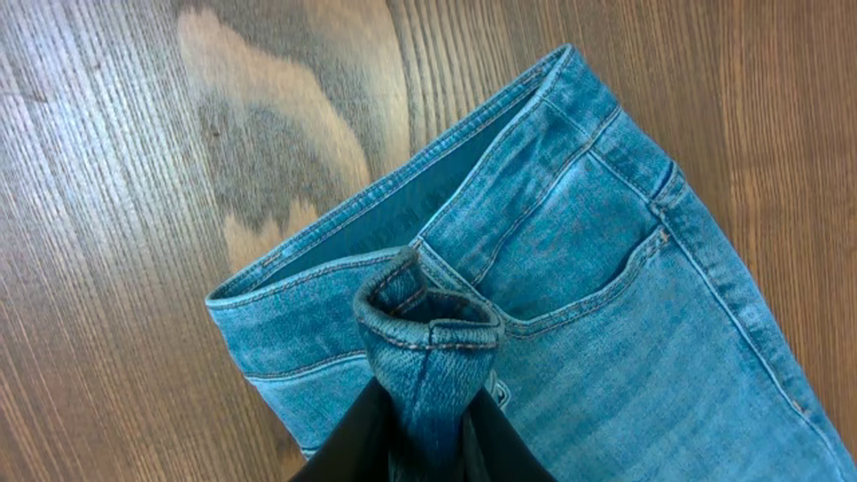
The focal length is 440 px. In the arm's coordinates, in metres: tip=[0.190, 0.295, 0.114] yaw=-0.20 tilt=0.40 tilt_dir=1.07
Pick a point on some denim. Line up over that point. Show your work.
Denim: at (525, 272)
Spot straight below the gripper: (424, 396)
Error right in the image ≈ 0.067 m
Error up in the image ≈ 0.010 m
Image right, in the arm's axes = (cos(yaw), sin(yaw)) = (cos(-0.20), sin(-0.20)) = (0.980, -0.199)
Image up, in the arm's axes = (-sin(yaw), cos(yaw)) = (0.199, 0.980)
Move = error right · image right + error up · image up = 0.067 · (0.980, -0.199) + 0.010 · (0.199, 0.980) = (0.068, -0.004) m
Goal = tip + move = (0.190, 0.295) + (0.068, -0.004) = (0.258, 0.291) m
Distance to move = √(0.068² + (-0.004)²) = 0.068 m
Already lined up (within 0.02 m)? 0.068 ≥ 0.02, so no
